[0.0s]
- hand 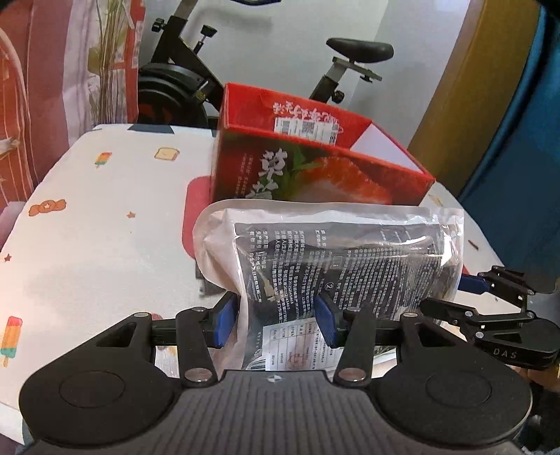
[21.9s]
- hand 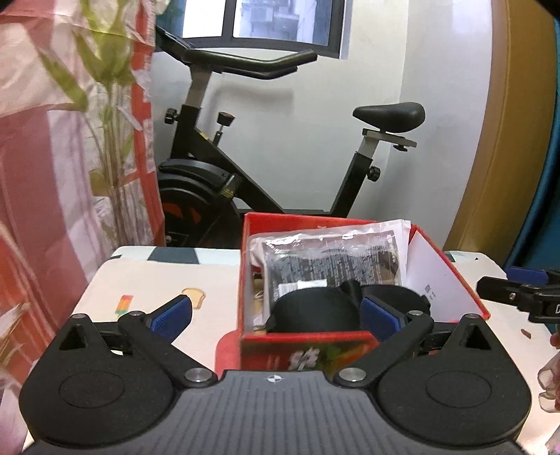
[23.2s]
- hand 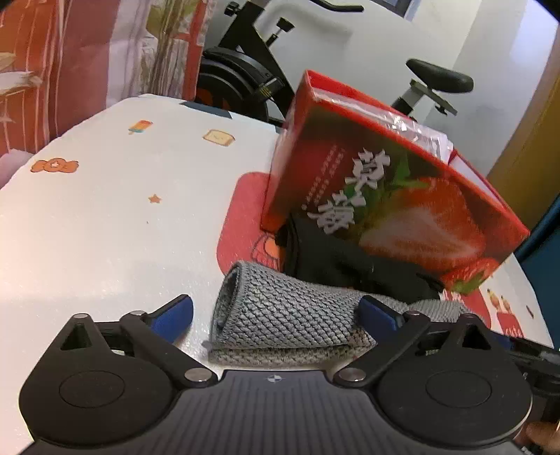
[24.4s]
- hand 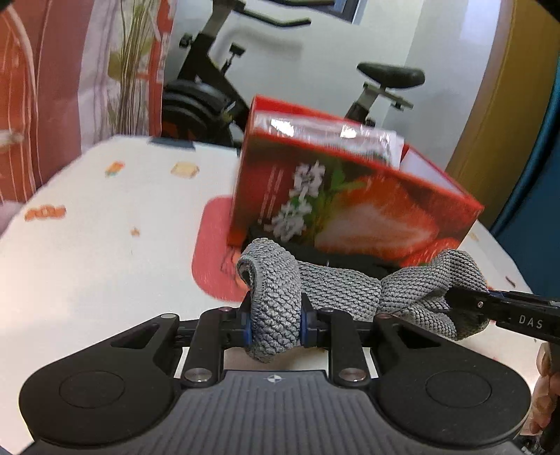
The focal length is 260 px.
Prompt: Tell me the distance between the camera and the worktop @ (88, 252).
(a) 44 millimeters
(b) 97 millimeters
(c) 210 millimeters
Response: (c)

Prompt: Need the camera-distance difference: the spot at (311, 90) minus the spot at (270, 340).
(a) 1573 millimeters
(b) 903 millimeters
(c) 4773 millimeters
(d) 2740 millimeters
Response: (b)

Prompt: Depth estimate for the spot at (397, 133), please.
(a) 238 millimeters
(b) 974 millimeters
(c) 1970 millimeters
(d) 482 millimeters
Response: (b)

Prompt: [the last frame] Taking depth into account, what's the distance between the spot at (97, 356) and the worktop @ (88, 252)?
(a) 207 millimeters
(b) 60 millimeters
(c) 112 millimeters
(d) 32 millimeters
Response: (a)

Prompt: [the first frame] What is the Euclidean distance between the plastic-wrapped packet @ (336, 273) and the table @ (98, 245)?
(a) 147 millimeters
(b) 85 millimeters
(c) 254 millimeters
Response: (c)

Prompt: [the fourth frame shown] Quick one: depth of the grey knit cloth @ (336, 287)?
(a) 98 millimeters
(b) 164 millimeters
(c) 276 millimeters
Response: (b)

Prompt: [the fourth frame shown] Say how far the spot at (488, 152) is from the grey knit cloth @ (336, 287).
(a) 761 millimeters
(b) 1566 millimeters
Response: (a)

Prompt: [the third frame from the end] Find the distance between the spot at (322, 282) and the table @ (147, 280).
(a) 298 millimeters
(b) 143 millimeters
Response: (a)

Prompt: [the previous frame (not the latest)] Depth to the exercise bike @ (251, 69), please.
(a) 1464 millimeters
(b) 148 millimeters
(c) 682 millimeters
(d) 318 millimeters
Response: (c)

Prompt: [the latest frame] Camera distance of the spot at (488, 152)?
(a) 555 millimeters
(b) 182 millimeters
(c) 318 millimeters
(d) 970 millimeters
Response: (a)

